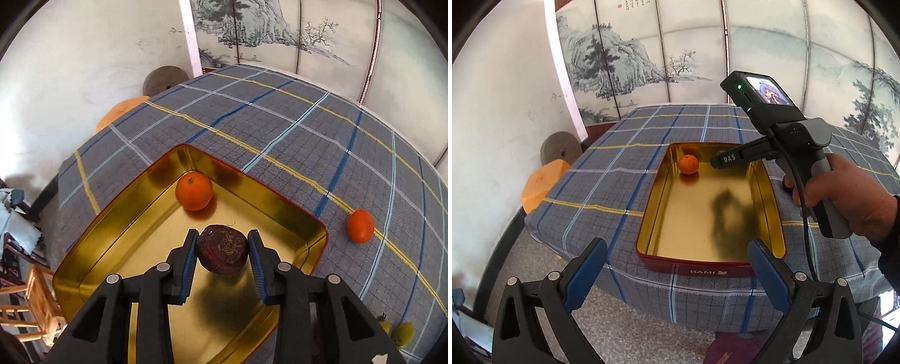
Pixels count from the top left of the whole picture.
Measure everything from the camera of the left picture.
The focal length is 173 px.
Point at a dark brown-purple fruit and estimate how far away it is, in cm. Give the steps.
Pixel: (223, 249)
Opposite edges: (196, 241), (247, 258)
Size in the image = sqrt((247 - 196)^2 + (258 - 241)^2) = 54 px
True size ≈ 3.4 cm
Distance = focal length * true size / size in the image = 173 * 3.4 / 54 = 10.9 cm
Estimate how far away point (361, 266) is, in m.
0.131
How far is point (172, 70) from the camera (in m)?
1.231
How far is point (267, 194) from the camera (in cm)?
14.6
